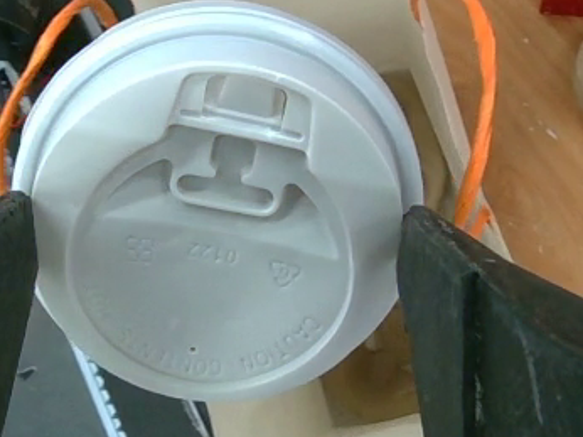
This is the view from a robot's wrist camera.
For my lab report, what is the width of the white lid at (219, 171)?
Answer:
77 millimetres
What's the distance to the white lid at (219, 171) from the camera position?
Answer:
141 millimetres
